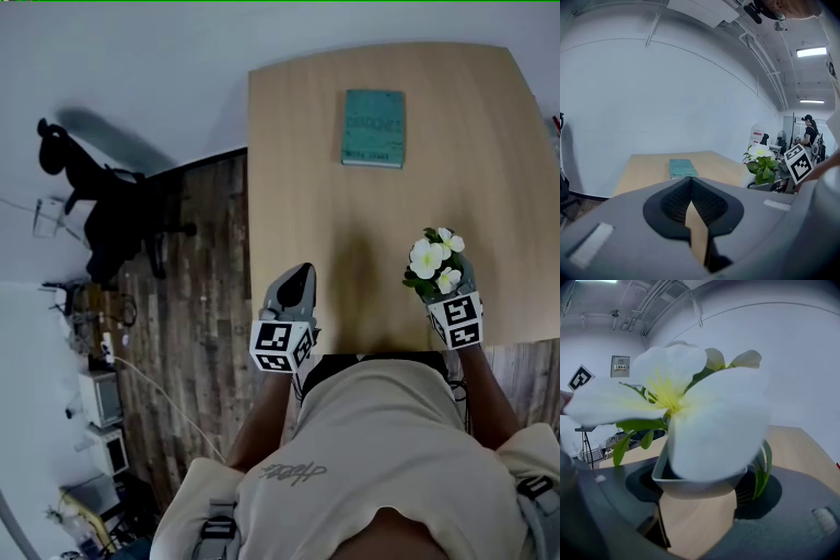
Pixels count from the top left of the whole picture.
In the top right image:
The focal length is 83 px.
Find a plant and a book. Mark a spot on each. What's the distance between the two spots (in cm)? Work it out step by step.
Plant: at (763, 163), depth ≈ 18.2 cm
Book: at (680, 167), depth ≈ 53.4 cm
Offset across the image ≈ 28.8 cm
Depth offset = 53.4 - 18.2 = 35.2 cm
Distance = √(offset across the image² + depth offset²) = √(28.8² + 35.2²) = 45.5 cm
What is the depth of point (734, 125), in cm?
133.9
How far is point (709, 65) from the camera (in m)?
0.94
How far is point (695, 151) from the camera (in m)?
1.03
